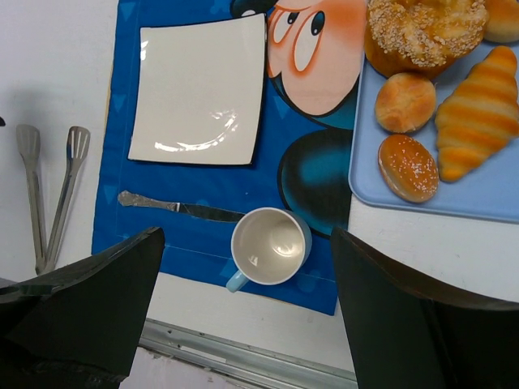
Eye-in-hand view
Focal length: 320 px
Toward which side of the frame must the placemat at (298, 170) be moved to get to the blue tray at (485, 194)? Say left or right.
right

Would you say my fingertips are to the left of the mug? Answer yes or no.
yes

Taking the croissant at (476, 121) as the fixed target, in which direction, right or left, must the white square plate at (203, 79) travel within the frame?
right

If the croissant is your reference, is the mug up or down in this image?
down

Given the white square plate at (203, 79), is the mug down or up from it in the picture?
down

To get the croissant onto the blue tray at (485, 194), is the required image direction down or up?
down

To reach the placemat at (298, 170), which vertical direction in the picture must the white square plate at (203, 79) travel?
down

